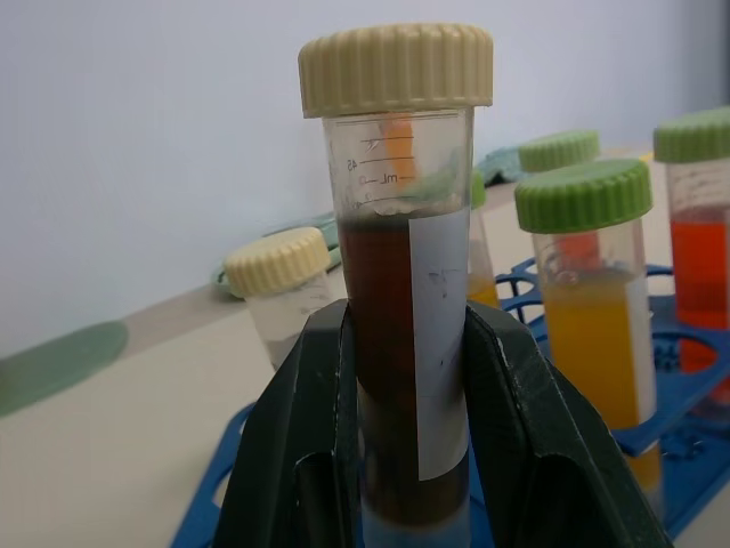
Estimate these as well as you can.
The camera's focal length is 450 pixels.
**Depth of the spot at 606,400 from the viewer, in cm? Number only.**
12.9

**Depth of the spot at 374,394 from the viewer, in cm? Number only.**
8.6

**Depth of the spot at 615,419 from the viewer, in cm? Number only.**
12.9

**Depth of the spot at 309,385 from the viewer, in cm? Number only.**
6.7

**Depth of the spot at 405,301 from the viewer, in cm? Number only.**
7.8

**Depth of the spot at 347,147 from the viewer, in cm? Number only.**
7.6

